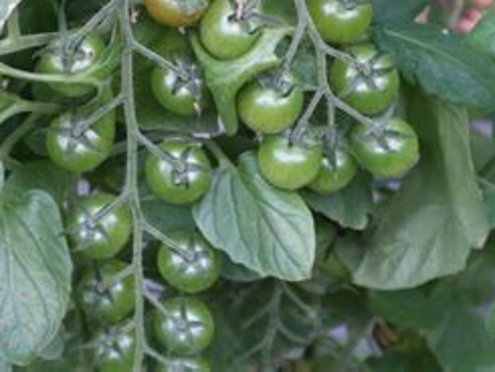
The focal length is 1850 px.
How wide does the hand have to open to take the green tomato at (364, 79)? Answer: about 0.027 metres
